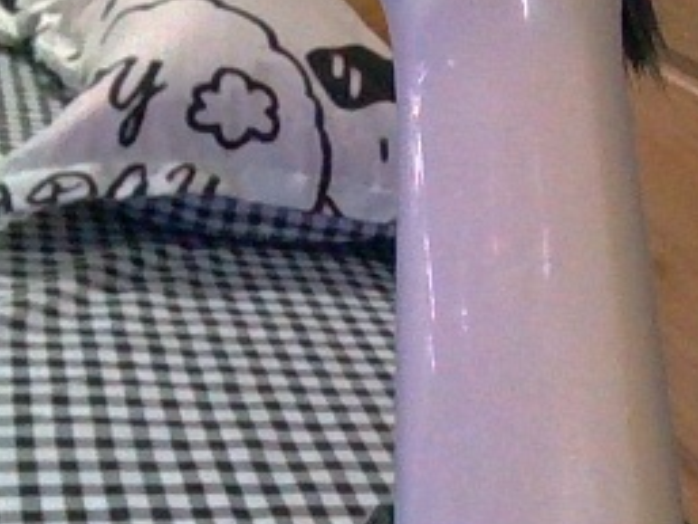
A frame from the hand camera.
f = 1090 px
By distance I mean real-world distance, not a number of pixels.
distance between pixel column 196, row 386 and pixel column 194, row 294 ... 4.7 inches.
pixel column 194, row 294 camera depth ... 30.1 inches.
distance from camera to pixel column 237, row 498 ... 22.4 inches.
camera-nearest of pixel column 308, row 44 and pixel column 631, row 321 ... Pixel column 631, row 321.
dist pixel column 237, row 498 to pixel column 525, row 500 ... 19.9 inches.
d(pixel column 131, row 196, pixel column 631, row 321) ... 27.8 inches.
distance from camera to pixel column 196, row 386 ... 25.9 inches.
